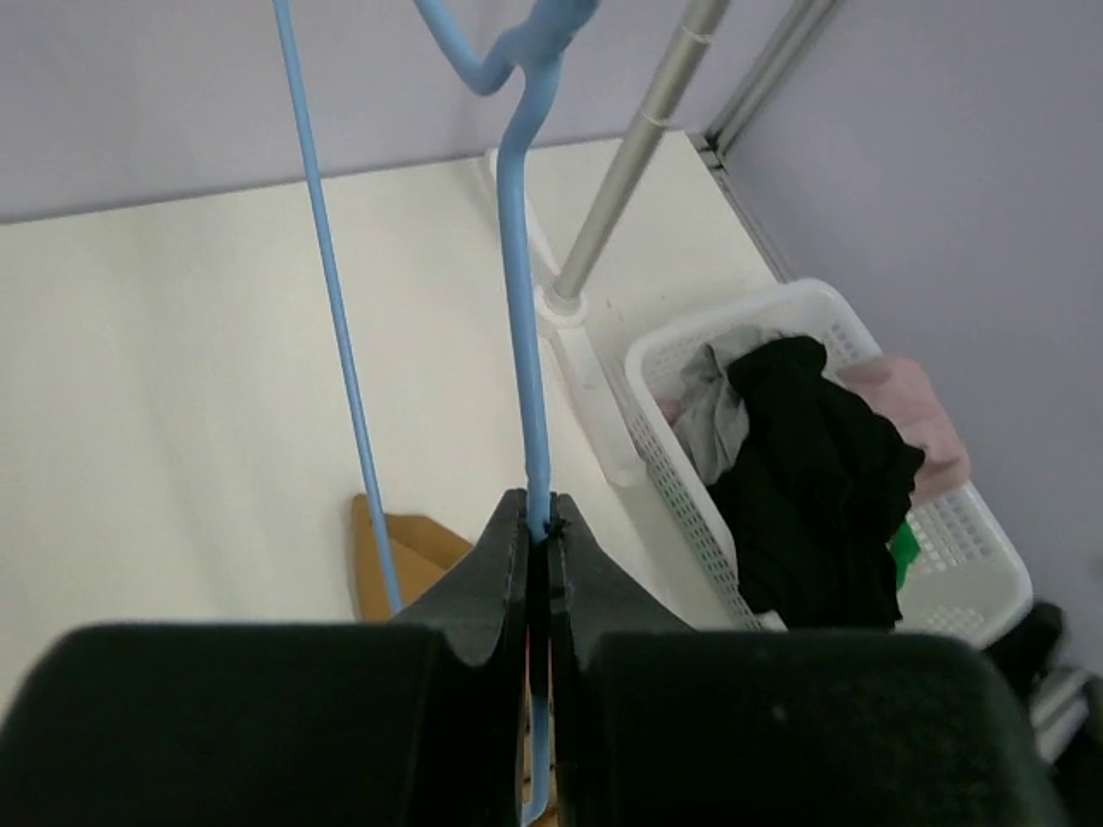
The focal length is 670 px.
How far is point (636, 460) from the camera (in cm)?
60.4
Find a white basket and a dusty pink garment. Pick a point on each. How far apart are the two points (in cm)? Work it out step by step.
White basket: pixel (967, 590), depth ≈ 60.1 cm
Dusty pink garment: pixel (890, 383), depth ≈ 61.3 cm
Offset across the image ≈ 19.9 cm
Depth offset = 61.3 − 60.1 = 1.2 cm
Distance = √(offset across the image² + depth offset²) = √(19.9² + 1.2²) = 19.9 cm
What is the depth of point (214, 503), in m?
0.496
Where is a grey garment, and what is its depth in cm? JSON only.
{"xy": [714, 426], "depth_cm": 56.8}
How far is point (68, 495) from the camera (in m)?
0.467
